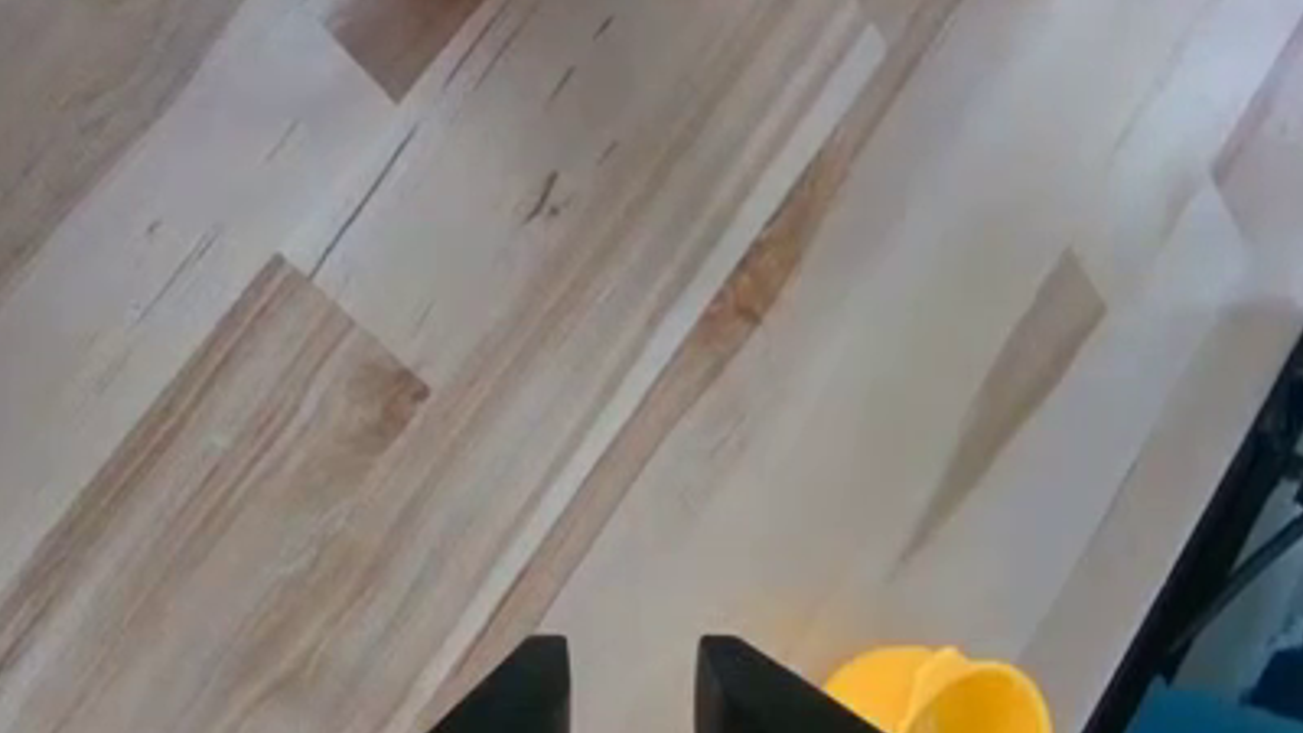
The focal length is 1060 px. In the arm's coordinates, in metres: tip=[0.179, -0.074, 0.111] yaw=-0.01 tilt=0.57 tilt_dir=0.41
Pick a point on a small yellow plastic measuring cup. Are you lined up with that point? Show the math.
Small yellow plastic measuring cup: pixel (956, 705)
Spot straight below the gripper: (286, 529)
Offset right in the image ~ 0.178 m
Offset up in the image ~ -0.059 m
Image right, in the arm's axes = (cos(yaw), sin(yaw)) = (cos(-0.01), sin(-0.01)) = (1.000, -0.010)
Image up, in the arm's axes = (-sin(yaw), cos(yaw)) = (0.010, 1.000)
Move = offset right * image right + offset up * image up = 0.178 * (1.000, -0.010) + (-0.059) * (0.010, 1.000) = (0.177, -0.061) m
New position = tip + move = (0.179, -0.074) + (0.177, -0.061) = (0.356, -0.135) m
Distance to move = sqrt(0.177**2 + (-0.061)**2) = 0.187 m
Lined up (within 0.02 m)? 0.187 >= 0.02, so no
